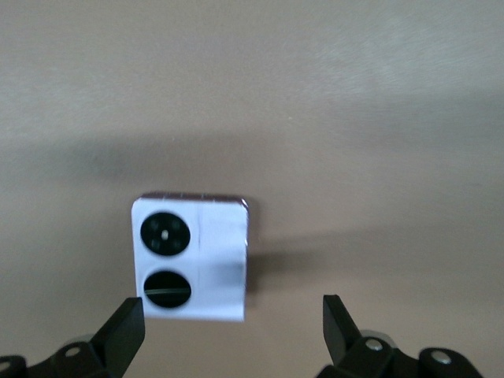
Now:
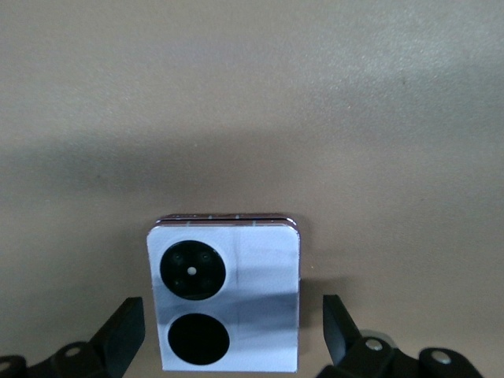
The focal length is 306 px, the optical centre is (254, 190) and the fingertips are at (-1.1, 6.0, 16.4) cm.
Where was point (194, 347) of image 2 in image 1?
[163, 295]
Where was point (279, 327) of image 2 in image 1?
[230, 283]
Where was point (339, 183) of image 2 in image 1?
[291, 174]
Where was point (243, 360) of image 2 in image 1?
[202, 309]
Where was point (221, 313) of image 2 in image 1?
[186, 269]
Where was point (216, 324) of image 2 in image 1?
[182, 278]
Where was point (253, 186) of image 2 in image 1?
[217, 173]
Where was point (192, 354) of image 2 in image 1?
[162, 301]
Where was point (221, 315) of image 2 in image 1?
[186, 271]
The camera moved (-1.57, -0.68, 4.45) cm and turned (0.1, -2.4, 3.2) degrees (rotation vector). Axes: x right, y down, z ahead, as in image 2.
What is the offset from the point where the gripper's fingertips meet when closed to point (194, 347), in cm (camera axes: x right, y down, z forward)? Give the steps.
In image 1: (163, 295)
Lens distortion: small
Without the rotation = (163, 295) rotated by (-0.1, 2.4, -3.2) degrees = (183, 299)
Shift in y = 299 − 347 = -48 px
Pixels from centre = 299 − 190 = 109 px
Depth = (focal length × move down − pixels from centre × move ahead) / shift = (306 × (-0.68) − 109 × 4.45) / (-48) = (-208.08 − 485.05) / (-48) = -693.13 / (-48) = 14.4 cm
Right of the camera = (x − centre x) × depth / focal length = (194 − 254) × 14.4 / 306 = -2.8 cm
Down from the camera = (y − centre y) × depth / focal length = (347 − 190) × 14.4 / 306 = 7.4 cm
Offset = (right, down, depth) − fingertips = (-2.8, 7.4, 14.4) − (-1.1, 6.0, 16.4) = (-1.7, 1.4, -2.0) cm
Between the fingers? maybe
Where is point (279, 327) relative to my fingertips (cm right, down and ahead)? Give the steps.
In image 1: (230, 283)
Lens distortion: small
Without the rotation = (230, 283) rotated by (-0.1, 2.4, -3.2) degrees = (248, 284)
Shift in y = 284 − 327 = -43 px
Pixels from centre = 284 − 190 = 94 px
Depth = (focal length × move down − pixels from centre × move ahead) / shift = (306 × (-0.68) − 94 × 4.45) / (-43) = (-208.08 − 418.3) / (-43) = -626.38 / (-43) = 14.6 cm
Right of the camera = (x − centre x) × depth / focal length = (279 − 254) × 14.6 / 306 = 1.2 cm
Down from the camera = (y − centre y) × depth / focal length = (327 − 190) × 14.6 / 306 = 6.5 cm
Offset = (right, down, depth) − fingertips = (1.2, 6.5, 14.6) − (-1.1, 6.0, 16.4) = (2.3, 0.5, -1.8) cm
Between the fingers? maybe
